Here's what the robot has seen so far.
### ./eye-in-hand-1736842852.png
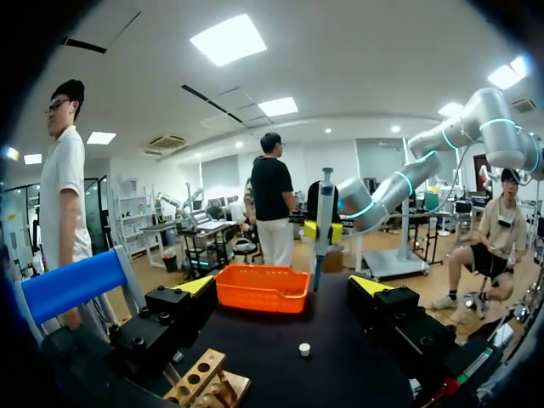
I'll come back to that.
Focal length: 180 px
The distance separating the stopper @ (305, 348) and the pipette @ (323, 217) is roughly 1 ft.
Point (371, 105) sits 9 ft from the camera.
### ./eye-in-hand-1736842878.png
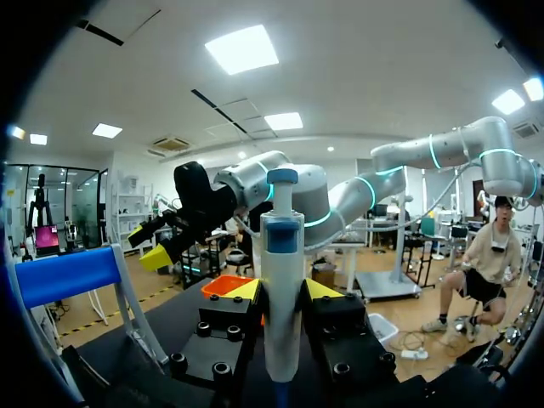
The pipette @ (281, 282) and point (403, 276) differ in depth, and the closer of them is the pipette @ (281, 282).
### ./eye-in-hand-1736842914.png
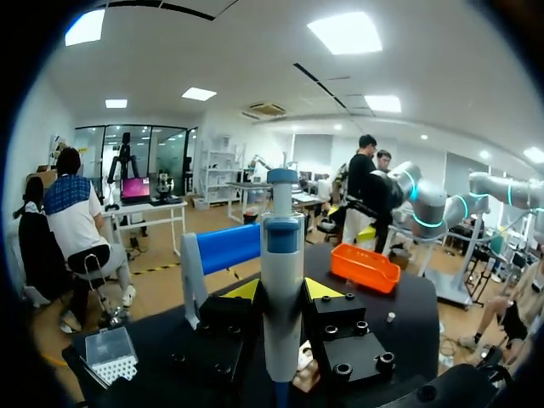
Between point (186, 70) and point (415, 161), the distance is 19 ft.
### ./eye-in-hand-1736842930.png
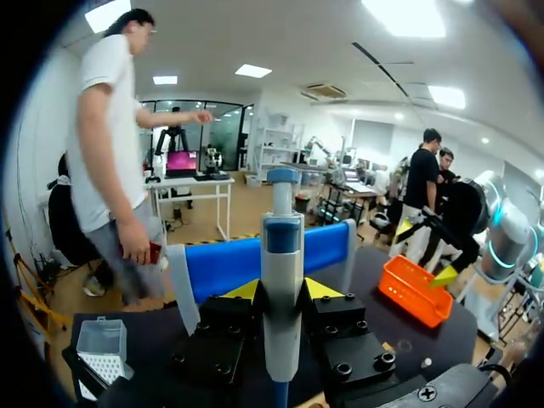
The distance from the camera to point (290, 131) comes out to 15 ft.
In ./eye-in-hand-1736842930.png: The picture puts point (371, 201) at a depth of 7 ft.
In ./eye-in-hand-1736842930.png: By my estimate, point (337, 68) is 7 ft from the camera.
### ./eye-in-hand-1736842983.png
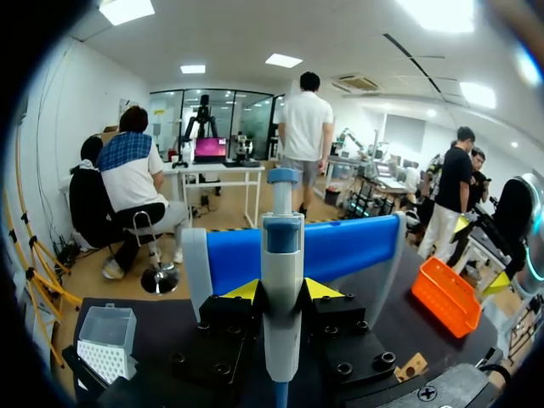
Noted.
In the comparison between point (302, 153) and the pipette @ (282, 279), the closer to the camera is the pipette @ (282, 279).
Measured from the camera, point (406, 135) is 14 ft away.
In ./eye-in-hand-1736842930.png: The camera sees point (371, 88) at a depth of 8 ft.
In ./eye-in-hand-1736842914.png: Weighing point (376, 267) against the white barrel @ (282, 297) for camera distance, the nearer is the white barrel @ (282, 297).
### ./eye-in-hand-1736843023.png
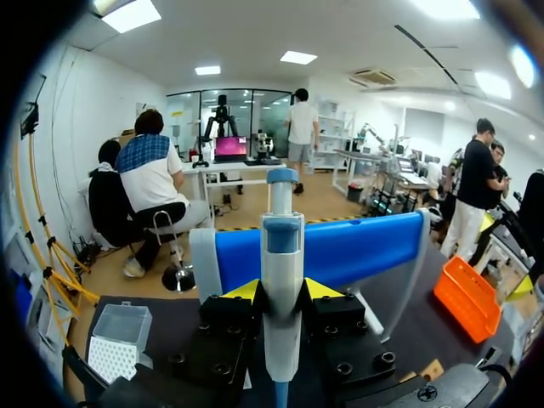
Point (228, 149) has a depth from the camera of 6 ft.
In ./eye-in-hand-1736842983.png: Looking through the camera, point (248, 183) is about 6 ft away.
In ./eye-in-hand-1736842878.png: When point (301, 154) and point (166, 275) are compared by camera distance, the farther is point (301, 154).
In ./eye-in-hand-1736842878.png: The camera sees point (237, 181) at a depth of 1 ft.
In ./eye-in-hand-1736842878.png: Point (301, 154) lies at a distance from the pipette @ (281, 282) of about 17 ft.
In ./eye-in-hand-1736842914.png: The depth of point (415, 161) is 13 ft.
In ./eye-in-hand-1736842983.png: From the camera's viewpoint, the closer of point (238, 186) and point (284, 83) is point (238, 186).
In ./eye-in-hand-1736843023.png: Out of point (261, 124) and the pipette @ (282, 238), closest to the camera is the pipette @ (282, 238).
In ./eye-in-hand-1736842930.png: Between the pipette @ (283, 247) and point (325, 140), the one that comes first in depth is the pipette @ (283, 247).
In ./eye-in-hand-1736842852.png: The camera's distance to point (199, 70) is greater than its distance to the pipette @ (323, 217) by 4 ft.
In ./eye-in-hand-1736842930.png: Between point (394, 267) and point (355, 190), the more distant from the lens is point (355, 190).
